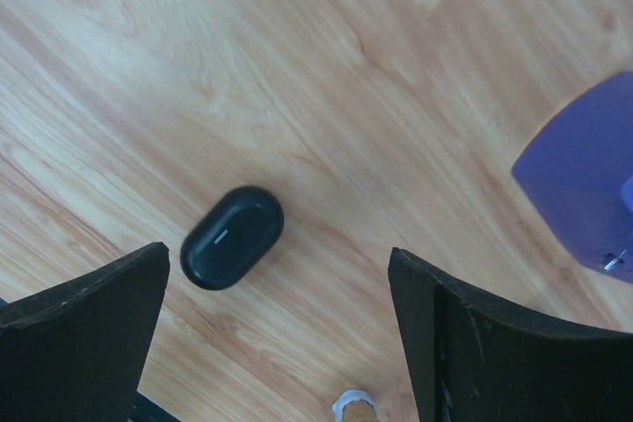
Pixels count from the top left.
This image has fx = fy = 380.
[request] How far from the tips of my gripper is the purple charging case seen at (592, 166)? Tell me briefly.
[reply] The purple charging case seen at (592, 166) is 175mm away.
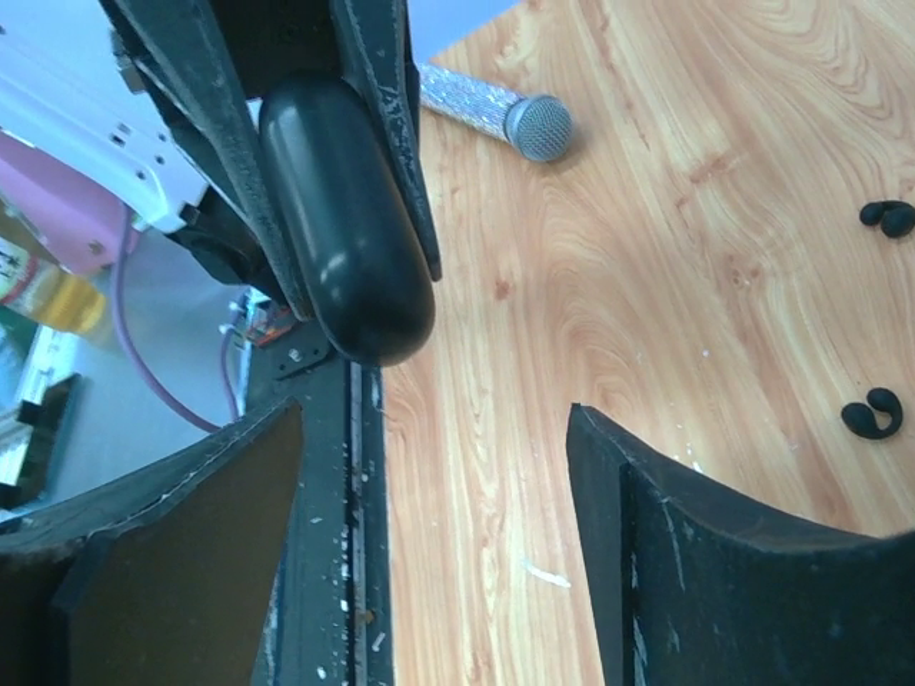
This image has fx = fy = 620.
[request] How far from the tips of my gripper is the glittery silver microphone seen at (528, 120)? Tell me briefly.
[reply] The glittery silver microphone seen at (528, 120) is 376mm away.
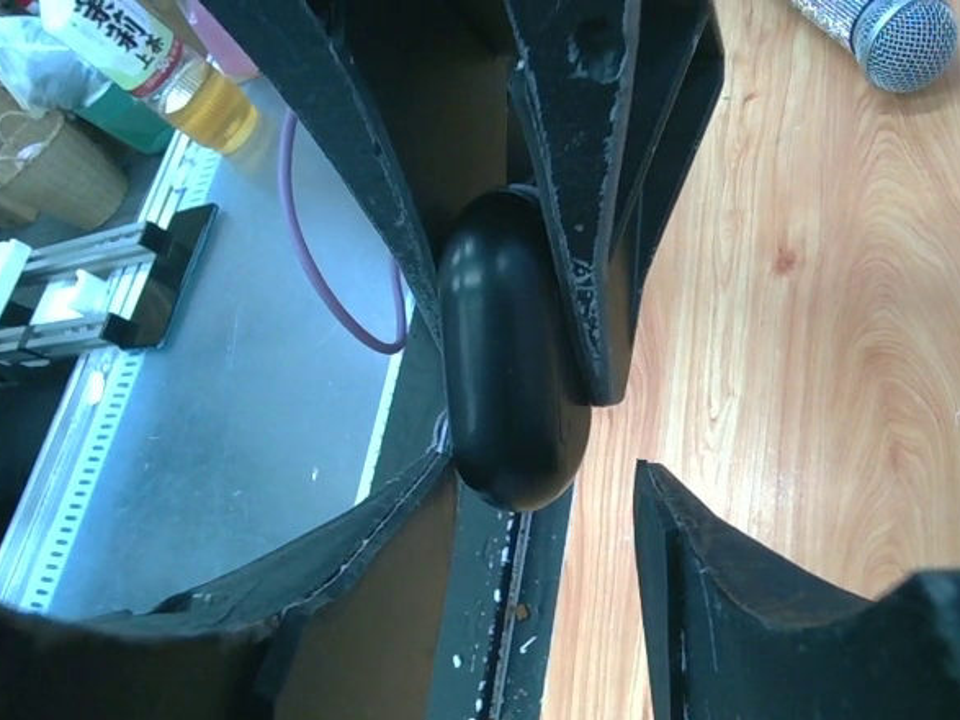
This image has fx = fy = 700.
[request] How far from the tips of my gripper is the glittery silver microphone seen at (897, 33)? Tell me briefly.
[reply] The glittery silver microphone seen at (897, 33) is 350mm away.
